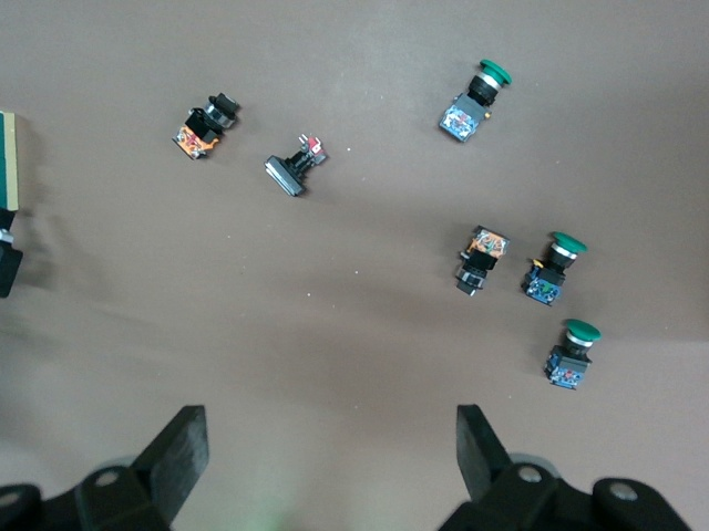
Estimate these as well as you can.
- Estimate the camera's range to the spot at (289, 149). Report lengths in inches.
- about 19.4 inches
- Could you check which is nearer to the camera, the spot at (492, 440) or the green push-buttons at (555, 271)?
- the spot at (492, 440)
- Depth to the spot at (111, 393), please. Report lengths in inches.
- about 24.2 inches
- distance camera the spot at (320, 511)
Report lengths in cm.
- about 63.7 centimeters
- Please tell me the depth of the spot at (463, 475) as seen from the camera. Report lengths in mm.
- about 140 millimeters
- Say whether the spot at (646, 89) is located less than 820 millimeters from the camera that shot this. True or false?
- true
